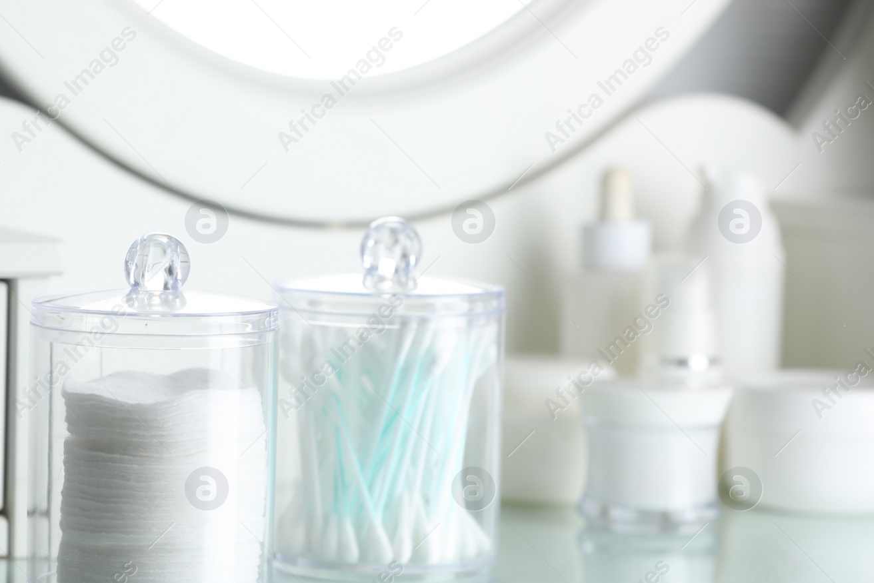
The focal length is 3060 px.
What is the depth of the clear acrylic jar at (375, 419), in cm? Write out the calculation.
Edge pixels: (392, 216), (388, 573)
Physical size ≈ 10.6 cm
Size in pixels = √((392 - 388)² + (573 - 216)²) = 357 px
Depth = focal length · physical size / size in pixels = 3060 · 10.6 / 357 = 90.9 cm
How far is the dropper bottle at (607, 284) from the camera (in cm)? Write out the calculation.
Edge pixels: (620, 169), (598, 361)
Physical size ≈ 6.6 cm
Size in pixels = √((620 - 598)² + (361 - 169)²) = 193 px
Depth = focal length · physical size / size in pixels = 3060 · 6.6 / 193 = 104.6 cm
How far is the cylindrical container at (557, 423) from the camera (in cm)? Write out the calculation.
Edge pixels: (557, 356), (557, 505)
Physical size ≈ 4.9 cm
Size in pixels = 505 - 356 = 149 px
Depth = focal length · physical size / size in pixels = 3060 · 4.9 / 149 = 100.6 cm
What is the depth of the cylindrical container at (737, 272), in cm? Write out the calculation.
Edge pixels: (715, 167), (766, 370)
Physical size ≈ 7.1 cm
Size in pixels = √((766 - 715)² + (370 - 167)²) = 209 px
Depth = focal length · physical size / size in pixels = 3060 · 7.1 / 209 = 104.0 cm
